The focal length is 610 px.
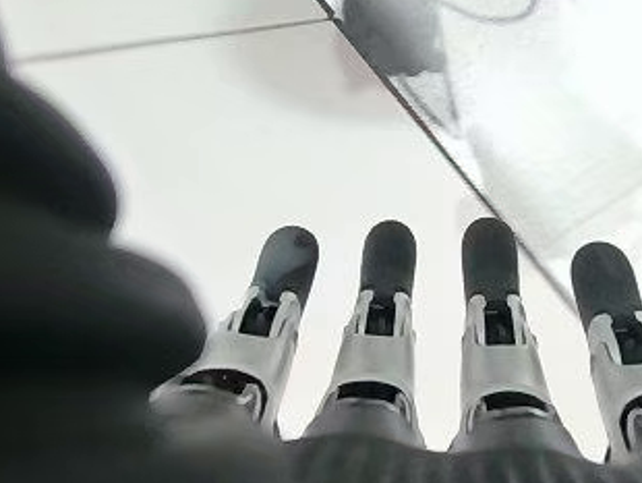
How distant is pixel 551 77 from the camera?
0.55 metres

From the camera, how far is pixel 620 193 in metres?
0.57

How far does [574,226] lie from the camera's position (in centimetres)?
60.1

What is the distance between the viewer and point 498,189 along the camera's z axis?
0.62 metres

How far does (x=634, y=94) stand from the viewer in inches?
20.99

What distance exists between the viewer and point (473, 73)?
22.80 inches
